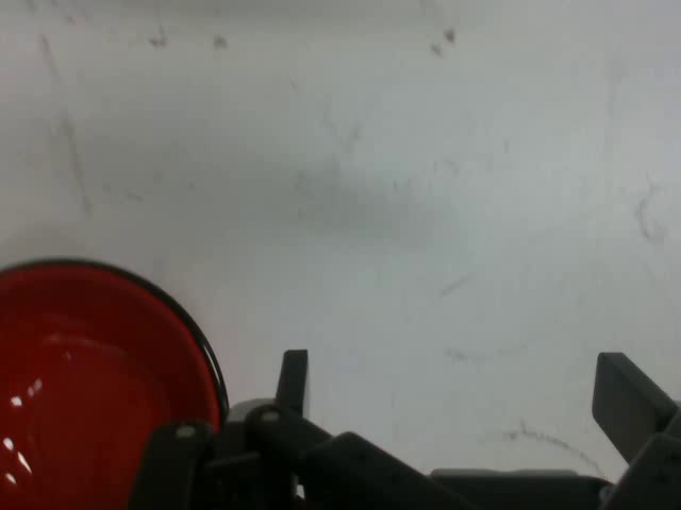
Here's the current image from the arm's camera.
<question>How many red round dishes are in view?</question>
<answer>Just one</answer>
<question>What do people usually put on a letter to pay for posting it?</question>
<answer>A postage stamp</answer>
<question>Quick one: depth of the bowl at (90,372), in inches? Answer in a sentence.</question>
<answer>Measured from the camera, the bowl at (90,372) is 12.8 inches away.</answer>
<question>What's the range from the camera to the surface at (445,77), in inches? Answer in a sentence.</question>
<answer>The z-distance from the camera to the surface at (445,77) is 14.4 inches.</answer>
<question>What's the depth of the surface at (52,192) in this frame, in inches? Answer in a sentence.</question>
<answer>The camera is separated from the surface at (52,192) by 13.9 inches.</answer>
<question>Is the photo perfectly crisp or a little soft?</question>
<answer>A little soft</answer>
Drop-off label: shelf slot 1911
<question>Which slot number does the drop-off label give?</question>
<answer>The label gives slot 1911.</answer>
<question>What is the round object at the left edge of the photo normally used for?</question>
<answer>Holding or serving food</answer>
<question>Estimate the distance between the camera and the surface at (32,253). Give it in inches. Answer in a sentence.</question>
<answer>The estimated depth of the surface at (32,253) from the camera is 13.7 inches.</answer>
